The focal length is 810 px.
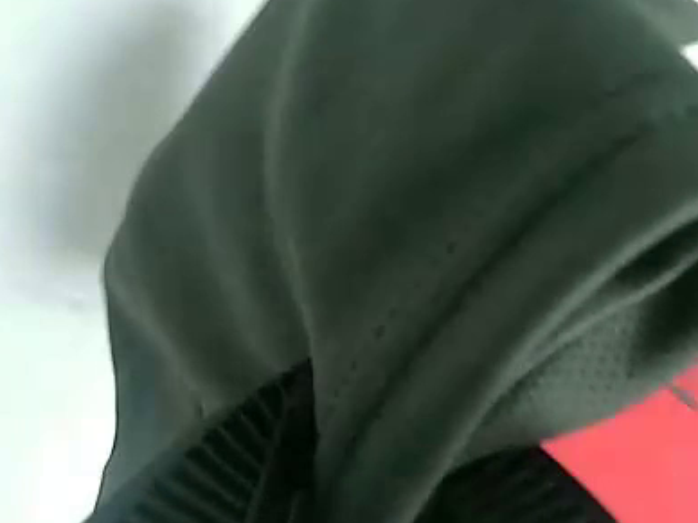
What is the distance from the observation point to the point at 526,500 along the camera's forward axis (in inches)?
3.85

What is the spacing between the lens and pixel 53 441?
0.888 feet

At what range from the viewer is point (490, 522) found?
0.307 feet

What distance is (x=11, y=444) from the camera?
0.27m

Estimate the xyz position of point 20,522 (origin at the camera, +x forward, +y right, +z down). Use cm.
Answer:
(26.9, -10.6, 8.4)

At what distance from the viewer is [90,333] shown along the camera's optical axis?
27.2cm

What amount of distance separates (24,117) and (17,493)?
4.76 inches

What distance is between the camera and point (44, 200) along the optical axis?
270mm

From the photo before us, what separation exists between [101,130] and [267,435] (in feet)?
0.62

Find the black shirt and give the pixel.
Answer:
(439,150)

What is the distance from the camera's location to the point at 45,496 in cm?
27.0

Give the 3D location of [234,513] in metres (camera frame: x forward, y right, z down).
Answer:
(0.096, -0.013, 0.030)

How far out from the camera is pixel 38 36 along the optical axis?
26.9 cm

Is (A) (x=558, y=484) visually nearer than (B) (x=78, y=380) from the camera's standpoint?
Yes

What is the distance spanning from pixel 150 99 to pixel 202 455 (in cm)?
19.2

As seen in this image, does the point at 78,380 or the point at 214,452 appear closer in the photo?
the point at 214,452

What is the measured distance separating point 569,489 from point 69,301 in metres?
0.21
